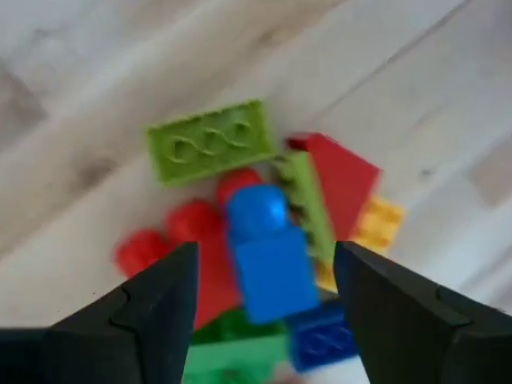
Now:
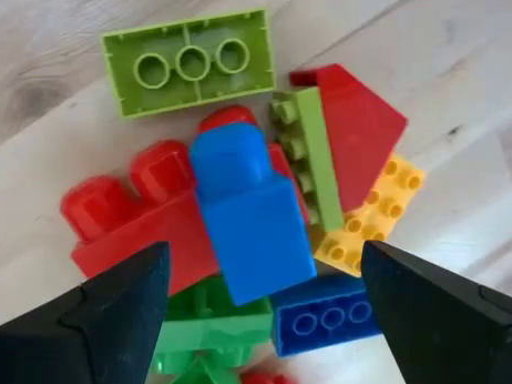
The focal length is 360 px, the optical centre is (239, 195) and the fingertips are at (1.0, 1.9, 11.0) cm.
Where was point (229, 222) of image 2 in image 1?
[247, 261]
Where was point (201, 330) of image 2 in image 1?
[226, 351]
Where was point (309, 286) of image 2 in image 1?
[318, 311]
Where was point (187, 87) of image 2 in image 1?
[210, 159]
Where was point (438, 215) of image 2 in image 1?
[425, 243]
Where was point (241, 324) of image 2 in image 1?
[260, 345]
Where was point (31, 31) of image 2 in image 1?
[87, 126]
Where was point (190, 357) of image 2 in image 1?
[220, 377]
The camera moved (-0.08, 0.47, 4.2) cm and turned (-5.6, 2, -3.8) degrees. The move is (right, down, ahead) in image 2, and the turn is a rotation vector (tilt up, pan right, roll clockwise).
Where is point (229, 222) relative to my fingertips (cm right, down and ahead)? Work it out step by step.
In image 1: (247, 261)
Lens distortion: small
Without the rotation = (247, 261) rotated by (5.6, -2, 3.8) degrees = (231, 225)
Parallax in y = 225 − 222 = 3 px, too small to triangulate
Depth by eye ≈ 12.0 cm
Right of the camera = (x − centre x) × depth ÷ focal length = (229 − 239) × 12.0 ÷ 360 = -0.3 cm
Down from the camera = (y − centre y) × depth ÷ focal length = (222 − 195) × 12.0 ÷ 360 = 0.9 cm
From the fingertips = (right, down, depth) − fingertips = (-0.3, 0.9, 12.0) − (1.0, 1.9, 11.0) = (-1.3, -1.0, 1.0) cm
Between the fingers? maybe
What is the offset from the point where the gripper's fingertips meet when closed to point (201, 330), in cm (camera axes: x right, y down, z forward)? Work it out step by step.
In image 1: (226, 351)
Lens distortion: small
Without the rotation = (226, 351) rotated by (5.6, -2, 3.8) degrees = (205, 310)
Parallax in y = 310 − 330 = -20 px
Pixels from centre = 310 − 195 = 115 px
Depth = (focal length × move down − pixels from centre × move ahead) ÷ parallax = (360 × 0.47 − 115 × 4.2) ÷ (-20) = (169.2 − 483) ÷ (-20) = -313.8 ÷ (-20) = 15.7 cm
Right of the camera = (x − centre x) × depth ÷ focal length = (201 − 239) × 15.7 ÷ 360 = -1.7 cm
Down from the camera = (y − centre y) × depth ÷ focal length = (330 − 195) × 15.7 ÷ 360 = 5.9 cm
From the fingertips = (right, down, depth) − fingertips = (-1.7, 5.9, 15.7) − (1.0, 1.9, 11.0) = (-2.7, 4.0, 4.7) cm
Between the fingers? no
